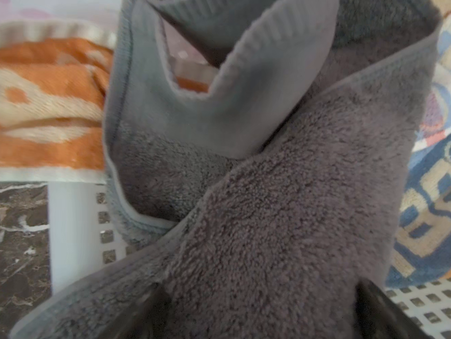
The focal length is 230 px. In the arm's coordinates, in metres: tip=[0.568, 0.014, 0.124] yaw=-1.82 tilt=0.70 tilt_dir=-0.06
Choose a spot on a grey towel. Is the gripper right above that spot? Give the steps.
Grey towel: at (244, 320)
Where the gripper would land: (257, 294)
Gap right in the picture ≈ -0.001 m
Gap up in the picture ≈ -0.002 m
Picture right, in the arm's axes = (cos(yaw), sin(yaw)) = (cos(-1.82), sin(-1.82)) = (-0.247, -0.969)
Picture up, in the arm's axes = (-sin(yaw), cos(yaw)) = (0.969, -0.247)
Move = gap right × picture right + gap up × picture up = -0.001 × (-0.247, -0.969) + (-0.002) × (0.969, -0.247) = (-0.002, 0.001) m
New position = tip + move = (0.568, 0.014) + (-0.002, 0.001) = (0.566, 0.015) m
Length of the move = √((-0.002)² + 0.001²) = 0.002 m
Lined up (within 0.02 m)? 0.002 < 0.02, so yes
